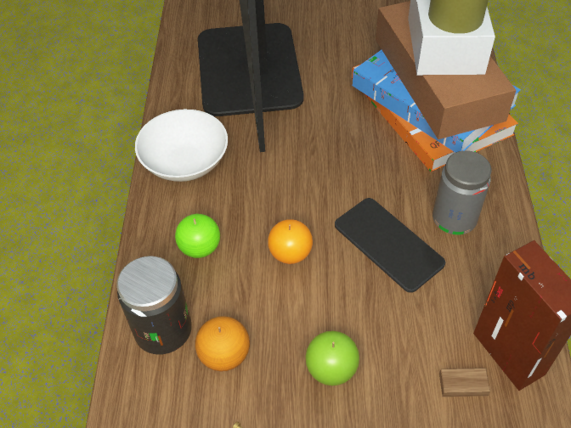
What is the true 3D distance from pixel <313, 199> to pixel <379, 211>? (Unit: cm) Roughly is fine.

10

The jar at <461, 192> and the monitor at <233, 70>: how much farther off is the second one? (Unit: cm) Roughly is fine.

29

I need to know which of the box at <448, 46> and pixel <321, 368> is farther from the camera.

box at <448, 46>

